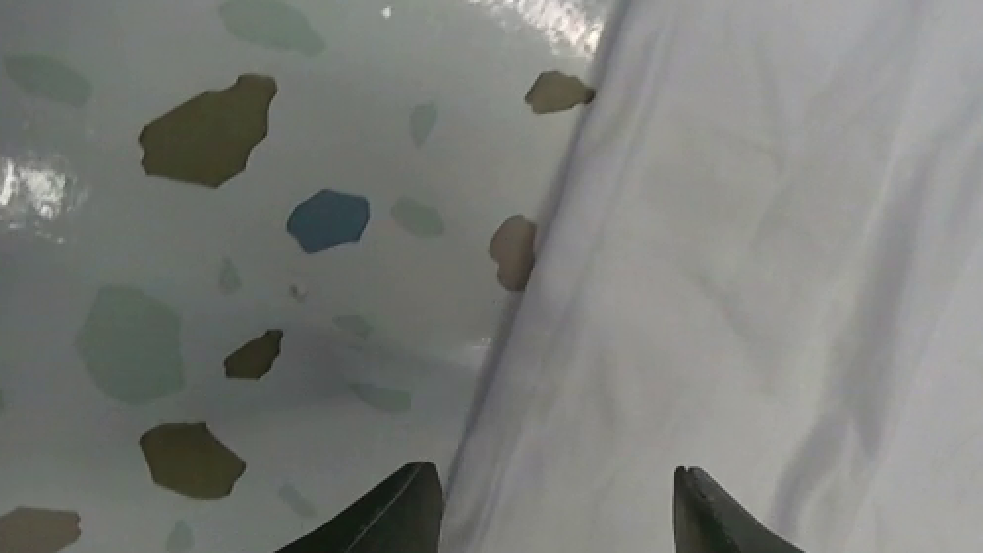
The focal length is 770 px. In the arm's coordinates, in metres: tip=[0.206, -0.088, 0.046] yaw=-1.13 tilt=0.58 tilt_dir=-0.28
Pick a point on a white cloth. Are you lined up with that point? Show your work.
White cloth: at (873, 266)
Spot straight below the gripper: (492, 392)
Error right in the image ~ 0.115 m
Error up in the image ~ 0.018 m
Image right, in the arm's axes = (cos(yaw), sin(yaw)) = (cos(-1.13), sin(-1.13)) = (0.427, -0.904)
Image up, in the arm's axes = (-sin(yaw), cos(yaw)) = (0.904, 0.427)
Move = error right * image right + error up * image up = 0.115 * (0.427, -0.904) + 0.018 * (0.904, 0.427) = (0.065, -0.096) m
Goal = tip + move = (0.206, -0.088) + (0.065, -0.096) = (0.271, -0.184) m
Distance to move = sqrt(0.065**2 + (-0.096)**2) = 0.116 m
Lined up (within 0.02 m)? 0.116 >= 0.02, so no
